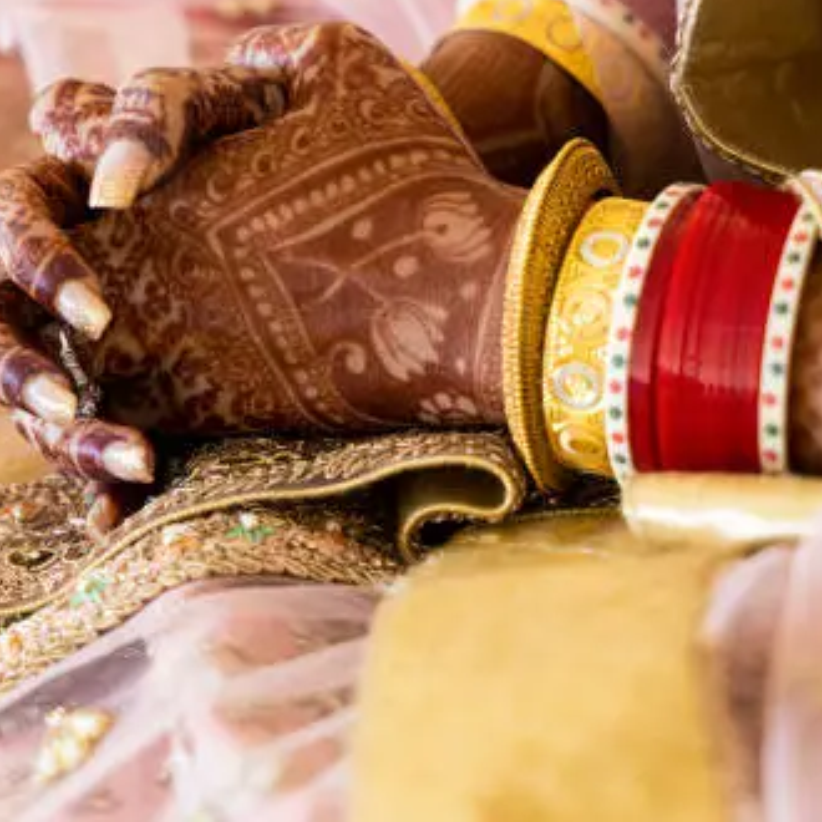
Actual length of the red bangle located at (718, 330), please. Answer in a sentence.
In real life, the red bangle located at (718, 330) is about 0.060 meters long.
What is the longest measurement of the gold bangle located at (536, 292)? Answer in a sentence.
The longest measurement of the gold bangle located at (536, 292) is around 0.075 meters.
